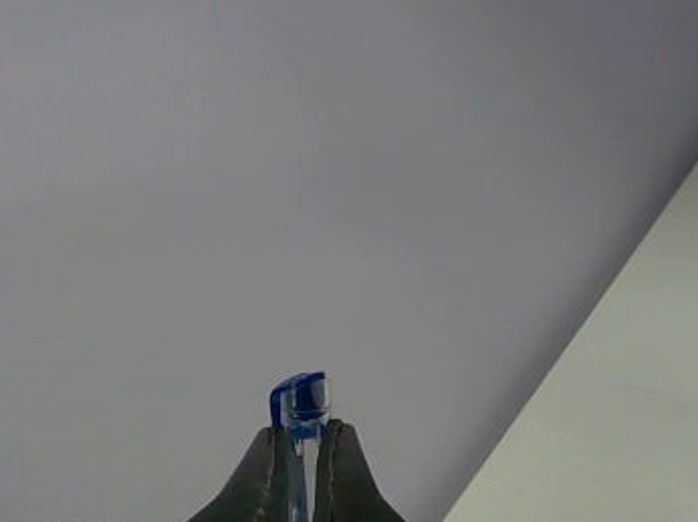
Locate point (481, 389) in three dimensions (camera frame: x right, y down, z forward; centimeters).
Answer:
(11.3, 11.1, 68.0)

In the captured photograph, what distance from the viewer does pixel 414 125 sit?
64.6 cm

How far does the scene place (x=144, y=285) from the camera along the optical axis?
1.943ft

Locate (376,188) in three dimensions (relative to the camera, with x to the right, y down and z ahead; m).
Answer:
(0.021, -0.056, 0.640)

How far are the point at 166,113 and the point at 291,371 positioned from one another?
216 millimetres

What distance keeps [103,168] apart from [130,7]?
4.49 inches

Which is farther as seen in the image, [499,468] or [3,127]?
[499,468]

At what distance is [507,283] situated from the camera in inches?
26.76

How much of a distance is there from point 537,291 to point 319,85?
25.2 cm

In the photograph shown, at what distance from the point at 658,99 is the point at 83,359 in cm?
52.6

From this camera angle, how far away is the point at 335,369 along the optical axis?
64.0 cm

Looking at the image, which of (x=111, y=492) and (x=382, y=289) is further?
(x=382, y=289)

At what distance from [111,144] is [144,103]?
0.122 feet

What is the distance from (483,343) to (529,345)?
0.146 ft

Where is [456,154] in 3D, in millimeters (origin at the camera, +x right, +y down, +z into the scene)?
(87, -85, 658)

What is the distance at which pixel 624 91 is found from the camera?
699mm

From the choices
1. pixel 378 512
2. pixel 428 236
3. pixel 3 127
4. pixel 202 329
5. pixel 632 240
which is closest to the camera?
pixel 378 512

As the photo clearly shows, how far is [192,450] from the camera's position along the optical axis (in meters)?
0.611

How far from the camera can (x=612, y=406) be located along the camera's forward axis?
0.577 m

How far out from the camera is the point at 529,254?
26.94 inches

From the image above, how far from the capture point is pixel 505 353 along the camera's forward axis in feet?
2.244

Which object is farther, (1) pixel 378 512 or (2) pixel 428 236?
(2) pixel 428 236

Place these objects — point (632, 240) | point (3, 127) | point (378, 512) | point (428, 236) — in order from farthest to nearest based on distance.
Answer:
1. point (632, 240)
2. point (428, 236)
3. point (3, 127)
4. point (378, 512)
